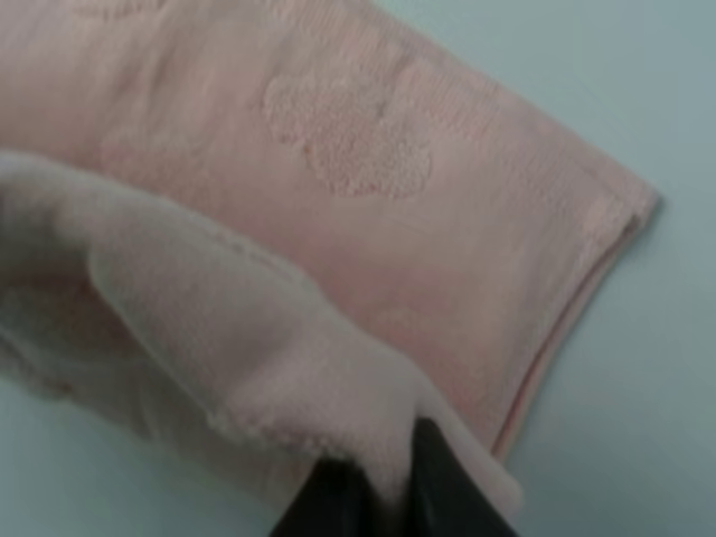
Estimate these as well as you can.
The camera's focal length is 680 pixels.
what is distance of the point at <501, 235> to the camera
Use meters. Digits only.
0.204

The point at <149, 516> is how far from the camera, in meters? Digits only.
0.190

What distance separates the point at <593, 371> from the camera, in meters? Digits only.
0.205

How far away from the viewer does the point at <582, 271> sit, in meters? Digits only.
0.206

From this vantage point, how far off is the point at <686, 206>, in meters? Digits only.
0.211

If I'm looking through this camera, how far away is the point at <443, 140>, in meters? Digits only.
0.205

